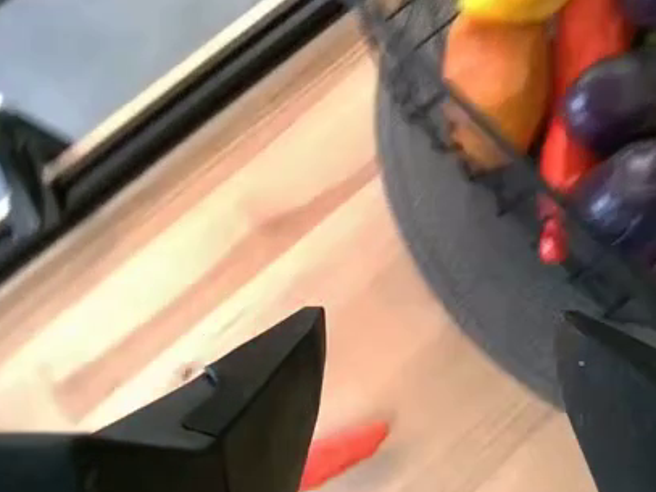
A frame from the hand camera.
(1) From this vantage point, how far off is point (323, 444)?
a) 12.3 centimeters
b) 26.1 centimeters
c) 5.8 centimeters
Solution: b
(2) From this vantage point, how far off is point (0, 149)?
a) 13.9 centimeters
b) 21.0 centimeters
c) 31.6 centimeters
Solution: c
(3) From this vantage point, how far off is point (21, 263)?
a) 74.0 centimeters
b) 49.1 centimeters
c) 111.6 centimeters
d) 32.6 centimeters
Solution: d
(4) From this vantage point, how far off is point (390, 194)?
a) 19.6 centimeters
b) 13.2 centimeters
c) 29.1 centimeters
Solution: c
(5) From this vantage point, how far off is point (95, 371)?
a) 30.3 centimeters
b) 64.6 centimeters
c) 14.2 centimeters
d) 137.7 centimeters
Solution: a
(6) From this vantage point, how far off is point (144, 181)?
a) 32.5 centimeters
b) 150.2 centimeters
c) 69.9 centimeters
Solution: a
